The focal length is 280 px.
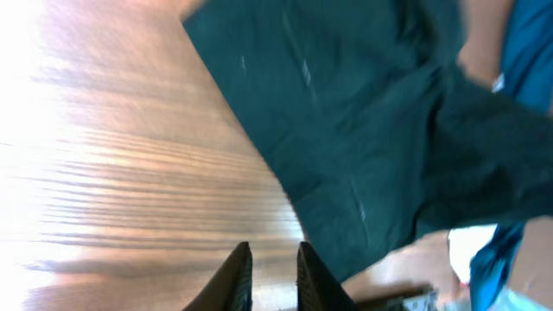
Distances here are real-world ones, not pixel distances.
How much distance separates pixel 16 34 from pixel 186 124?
0.143 m

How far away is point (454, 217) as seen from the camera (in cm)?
40.5

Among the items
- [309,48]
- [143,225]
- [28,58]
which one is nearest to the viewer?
[28,58]

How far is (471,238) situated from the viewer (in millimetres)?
589

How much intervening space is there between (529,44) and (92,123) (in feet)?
2.307

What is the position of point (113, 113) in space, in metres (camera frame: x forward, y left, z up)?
(0.254, 0.149, 0.039)

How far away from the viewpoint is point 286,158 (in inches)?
13.76

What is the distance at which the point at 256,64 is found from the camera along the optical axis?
308 mm

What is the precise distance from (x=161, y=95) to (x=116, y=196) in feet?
0.350

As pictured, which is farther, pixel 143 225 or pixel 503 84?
pixel 503 84

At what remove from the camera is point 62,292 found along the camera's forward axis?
0.861 ft

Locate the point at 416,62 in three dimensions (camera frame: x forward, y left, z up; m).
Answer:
(0.409, -0.205, 0.138)

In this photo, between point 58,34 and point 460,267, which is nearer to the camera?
point 58,34

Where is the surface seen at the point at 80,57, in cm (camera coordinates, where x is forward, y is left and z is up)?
(23.5, 16.6, 8.4)

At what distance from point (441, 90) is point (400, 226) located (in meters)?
0.227

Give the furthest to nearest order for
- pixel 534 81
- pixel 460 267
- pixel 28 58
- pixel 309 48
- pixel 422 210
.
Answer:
1. pixel 460 267
2. pixel 534 81
3. pixel 422 210
4. pixel 309 48
5. pixel 28 58

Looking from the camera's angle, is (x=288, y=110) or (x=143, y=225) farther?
(x=288, y=110)

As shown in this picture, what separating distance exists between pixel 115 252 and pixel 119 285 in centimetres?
3.7

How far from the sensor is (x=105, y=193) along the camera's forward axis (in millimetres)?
263

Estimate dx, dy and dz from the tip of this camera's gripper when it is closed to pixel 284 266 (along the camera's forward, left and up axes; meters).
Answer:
(0.288, -0.011, -0.117)

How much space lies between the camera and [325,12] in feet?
1.089

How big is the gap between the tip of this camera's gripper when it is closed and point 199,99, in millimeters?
227

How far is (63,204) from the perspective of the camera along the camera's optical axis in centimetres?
24.9

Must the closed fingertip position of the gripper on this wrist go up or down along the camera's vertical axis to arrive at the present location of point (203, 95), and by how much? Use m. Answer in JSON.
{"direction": "up", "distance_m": 0.097}

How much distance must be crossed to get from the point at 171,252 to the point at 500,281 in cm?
69.7

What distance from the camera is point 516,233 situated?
582 millimetres

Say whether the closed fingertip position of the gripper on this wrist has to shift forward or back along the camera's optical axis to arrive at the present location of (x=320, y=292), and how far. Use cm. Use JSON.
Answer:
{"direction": "back", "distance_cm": 3.4}
